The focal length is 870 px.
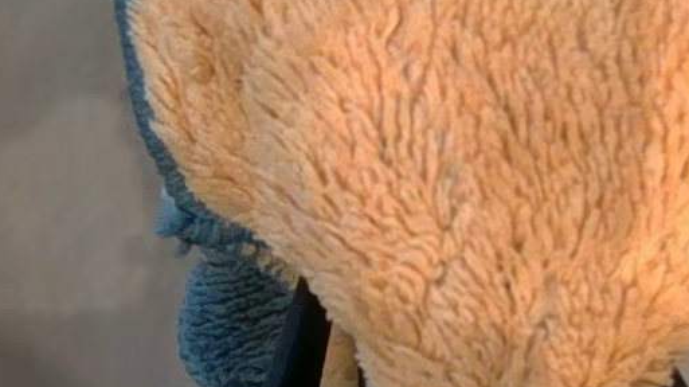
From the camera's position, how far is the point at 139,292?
0.39m

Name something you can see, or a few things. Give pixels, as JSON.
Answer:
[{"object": "cloth", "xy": [528, 90]}]

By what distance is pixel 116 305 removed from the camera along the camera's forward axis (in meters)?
0.39

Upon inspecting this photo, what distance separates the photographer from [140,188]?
36.8 centimetres

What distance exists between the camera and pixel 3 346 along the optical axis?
1.293 ft

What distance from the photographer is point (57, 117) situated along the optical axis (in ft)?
1.16

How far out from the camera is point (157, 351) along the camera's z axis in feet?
1.31

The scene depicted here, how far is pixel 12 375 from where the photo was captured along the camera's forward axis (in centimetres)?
40.1

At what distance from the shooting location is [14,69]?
0.35m
